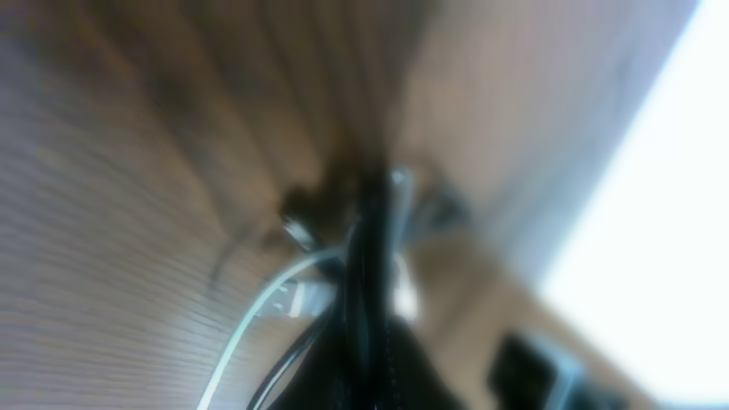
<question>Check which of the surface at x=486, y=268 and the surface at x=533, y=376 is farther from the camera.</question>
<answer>The surface at x=486, y=268.</answer>
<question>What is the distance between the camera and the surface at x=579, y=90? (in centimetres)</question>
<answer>Approx. 23.2 cm.</answer>
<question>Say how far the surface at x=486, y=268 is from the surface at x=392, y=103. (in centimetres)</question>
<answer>Approx. 31.1 cm.</answer>
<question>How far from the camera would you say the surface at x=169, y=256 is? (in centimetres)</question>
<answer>Approx. 10.8 cm.</answer>
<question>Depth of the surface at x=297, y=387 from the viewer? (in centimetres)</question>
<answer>Approx. 6.0 cm.</answer>
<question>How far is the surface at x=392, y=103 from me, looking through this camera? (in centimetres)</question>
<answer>Approx. 12.7 cm.</answer>
